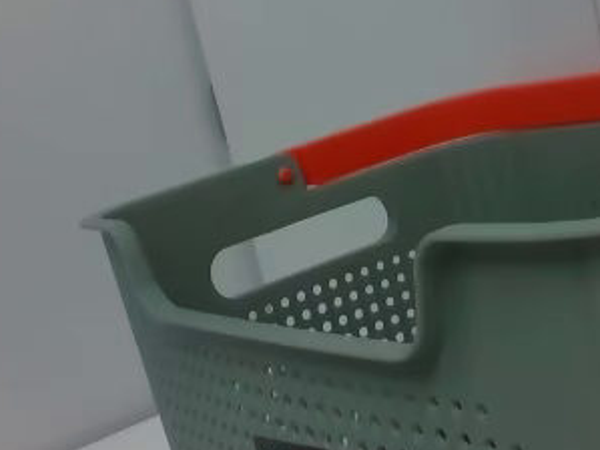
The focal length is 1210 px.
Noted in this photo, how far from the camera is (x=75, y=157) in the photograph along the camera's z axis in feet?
2.939

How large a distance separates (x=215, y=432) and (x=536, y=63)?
11.33 inches

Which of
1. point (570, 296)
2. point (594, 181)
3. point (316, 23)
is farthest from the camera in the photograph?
point (316, 23)

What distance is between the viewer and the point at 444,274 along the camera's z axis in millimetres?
327

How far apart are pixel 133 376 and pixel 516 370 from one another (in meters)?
0.628

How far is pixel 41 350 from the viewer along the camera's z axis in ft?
2.905

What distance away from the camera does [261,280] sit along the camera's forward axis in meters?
0.982

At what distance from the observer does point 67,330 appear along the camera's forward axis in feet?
2.935

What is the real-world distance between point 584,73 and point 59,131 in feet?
1.357

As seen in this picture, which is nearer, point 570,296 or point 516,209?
point 570,296

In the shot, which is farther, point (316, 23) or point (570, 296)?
point (316, 23)

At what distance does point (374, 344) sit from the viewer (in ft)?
1.229

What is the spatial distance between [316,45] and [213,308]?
0.271m

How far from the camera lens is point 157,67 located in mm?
927

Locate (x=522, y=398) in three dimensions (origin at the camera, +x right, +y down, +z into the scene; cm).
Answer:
(6.0, 4.7, 32.7)

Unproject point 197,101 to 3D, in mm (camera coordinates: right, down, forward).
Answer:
(-80, -96, 944)

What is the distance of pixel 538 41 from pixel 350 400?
32.4 centimetres

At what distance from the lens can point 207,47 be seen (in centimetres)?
93.7

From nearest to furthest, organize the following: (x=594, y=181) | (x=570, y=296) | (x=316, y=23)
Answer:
1. (x=570, y=296)
2. (x=594, y=181)
3. (x=316, y=23)

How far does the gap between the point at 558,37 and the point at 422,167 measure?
3.97 inches

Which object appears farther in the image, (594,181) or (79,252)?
(79,252)

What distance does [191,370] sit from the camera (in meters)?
0.503

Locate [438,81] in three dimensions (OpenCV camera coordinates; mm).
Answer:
(84, -87, 732)
